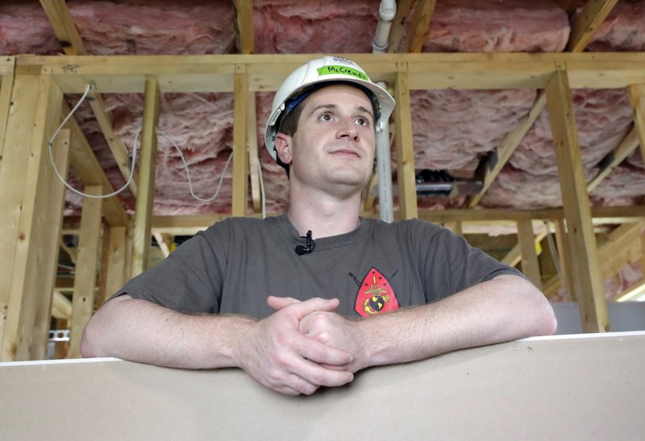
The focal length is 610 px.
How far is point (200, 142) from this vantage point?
3.99 metres

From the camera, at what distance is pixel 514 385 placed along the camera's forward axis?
0.91 metres

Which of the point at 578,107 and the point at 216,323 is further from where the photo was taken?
the point at 578,107

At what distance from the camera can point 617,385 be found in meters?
0.90

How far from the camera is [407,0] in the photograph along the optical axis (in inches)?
110

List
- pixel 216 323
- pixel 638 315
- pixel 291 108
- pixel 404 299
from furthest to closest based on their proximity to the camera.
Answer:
pixel 638 315, pixel 291 108, pixel 404 299, pixel 216 323

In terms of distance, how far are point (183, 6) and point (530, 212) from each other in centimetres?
348

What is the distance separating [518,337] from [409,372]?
0.28 m

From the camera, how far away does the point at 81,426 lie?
895mm

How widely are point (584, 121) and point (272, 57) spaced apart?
7.36ft

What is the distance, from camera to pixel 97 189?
424cm

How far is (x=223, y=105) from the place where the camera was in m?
3.61

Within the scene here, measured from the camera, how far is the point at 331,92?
180 centimetres

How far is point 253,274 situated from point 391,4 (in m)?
1.66

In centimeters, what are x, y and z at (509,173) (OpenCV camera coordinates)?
(145, -37, 473)

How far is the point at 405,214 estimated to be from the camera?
8.50 feet

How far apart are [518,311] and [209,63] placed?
84.2 inches

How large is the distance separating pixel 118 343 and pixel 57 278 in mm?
5436

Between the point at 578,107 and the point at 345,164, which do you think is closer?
the point at 345,164

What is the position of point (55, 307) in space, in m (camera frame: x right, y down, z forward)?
(-3.11, 1.01, 7.12)

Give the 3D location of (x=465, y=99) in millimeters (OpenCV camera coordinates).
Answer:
(866, -734, 3699)

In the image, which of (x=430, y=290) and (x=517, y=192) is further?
(x=517, y=192)

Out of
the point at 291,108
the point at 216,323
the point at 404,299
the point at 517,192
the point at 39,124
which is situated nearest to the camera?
the point at 216,323
